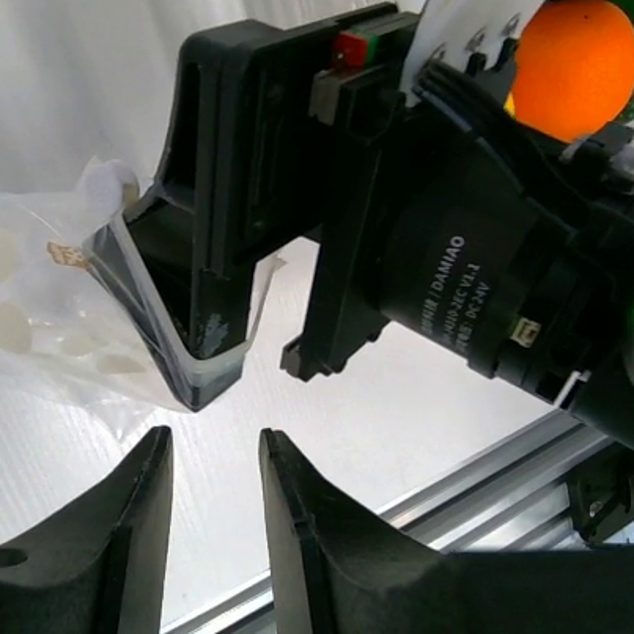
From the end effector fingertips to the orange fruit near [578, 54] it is 30.8 centimeters.
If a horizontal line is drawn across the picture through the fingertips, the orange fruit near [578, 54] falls above it.
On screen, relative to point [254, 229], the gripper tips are lower.
